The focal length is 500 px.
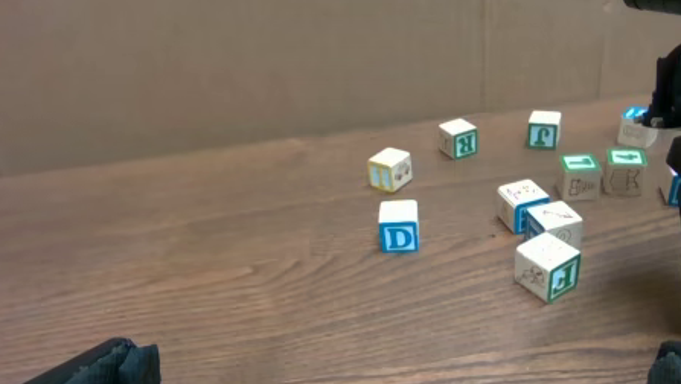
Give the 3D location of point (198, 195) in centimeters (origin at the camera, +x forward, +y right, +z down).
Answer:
(53.0, -14.6, 0.4)

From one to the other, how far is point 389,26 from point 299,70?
0.395 ft

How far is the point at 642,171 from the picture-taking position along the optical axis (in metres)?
0.395

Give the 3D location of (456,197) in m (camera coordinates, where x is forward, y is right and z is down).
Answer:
(0.446, 0.106, 0.005)

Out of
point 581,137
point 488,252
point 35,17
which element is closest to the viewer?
point 488,252

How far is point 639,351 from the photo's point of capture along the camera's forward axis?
10.64 inches

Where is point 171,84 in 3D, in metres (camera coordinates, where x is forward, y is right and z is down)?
(0.628, -0.206, -0.132)

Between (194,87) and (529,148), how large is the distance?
40.6 cm

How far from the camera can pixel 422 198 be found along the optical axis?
45.2 centimetres

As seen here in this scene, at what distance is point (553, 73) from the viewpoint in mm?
591

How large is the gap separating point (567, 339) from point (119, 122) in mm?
586

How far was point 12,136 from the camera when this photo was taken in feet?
2.226

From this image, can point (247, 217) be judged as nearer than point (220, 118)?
Yes

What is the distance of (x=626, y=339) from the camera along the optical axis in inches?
10.99

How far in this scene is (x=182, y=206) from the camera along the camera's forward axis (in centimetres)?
51.6

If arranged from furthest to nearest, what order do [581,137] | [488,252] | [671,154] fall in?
1. [581,137]
2. [488,252]
3. [671,154]

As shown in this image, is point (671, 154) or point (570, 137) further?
point (570, 137)

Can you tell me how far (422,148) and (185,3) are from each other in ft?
1.035

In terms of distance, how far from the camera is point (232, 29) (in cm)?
58.8

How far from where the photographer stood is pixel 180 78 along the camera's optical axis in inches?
24.50

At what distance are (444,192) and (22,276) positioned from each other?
37.9 centimetres

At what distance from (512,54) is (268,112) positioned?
310 millimetres
